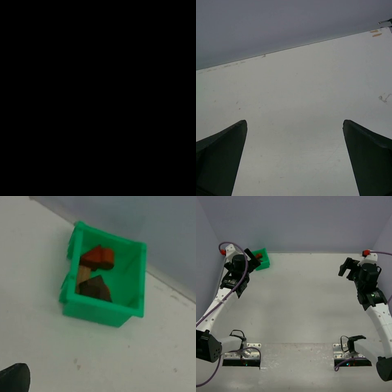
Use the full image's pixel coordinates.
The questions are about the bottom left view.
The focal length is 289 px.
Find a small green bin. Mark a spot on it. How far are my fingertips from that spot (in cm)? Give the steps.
Where the fingertips would meet: at (113, 383), depth ≈ 14.8 cm
Small green bin: at (136, 282), depth ≈ 48.1 cm
Forward = object depth - fingertip depth = 48.1 - 14.8 = 33.3 cm
Right of the fingertips ≈ 2.1 cm
Down from the fingertips ≈ -11.4 cm
Distance = √(forward² + right² + down²) = √(33.3² + 2.1² + (-11.4)²) = 35.3 cm
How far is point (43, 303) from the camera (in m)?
0.45
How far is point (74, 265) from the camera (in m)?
0.43
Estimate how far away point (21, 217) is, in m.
0.49
